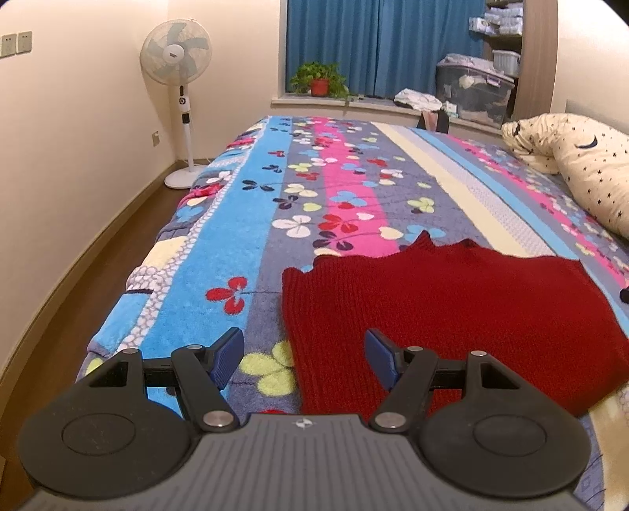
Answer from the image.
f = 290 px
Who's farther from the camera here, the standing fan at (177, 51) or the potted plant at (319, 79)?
potted plant

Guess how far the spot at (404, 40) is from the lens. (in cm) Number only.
192.8

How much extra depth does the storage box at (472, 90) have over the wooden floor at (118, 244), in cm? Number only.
43.7

